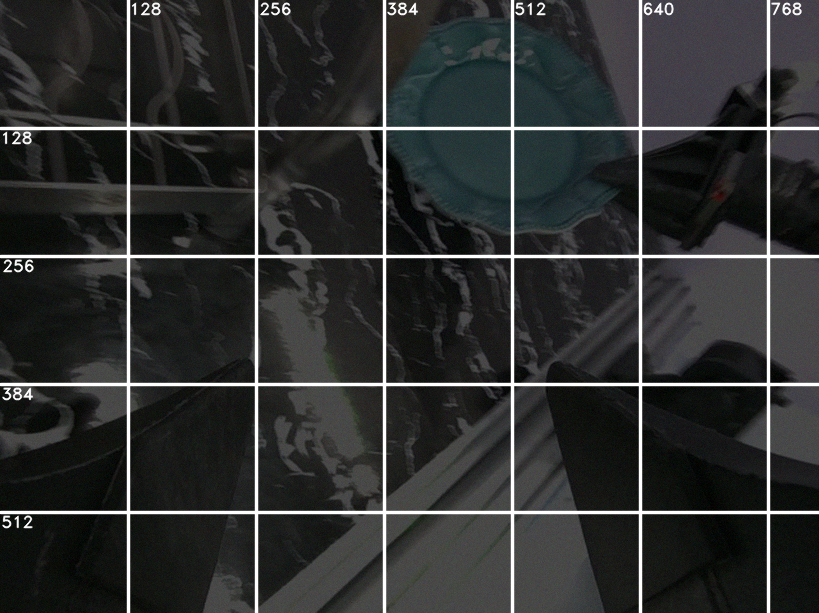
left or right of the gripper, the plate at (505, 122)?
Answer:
right
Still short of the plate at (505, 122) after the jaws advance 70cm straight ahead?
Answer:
No
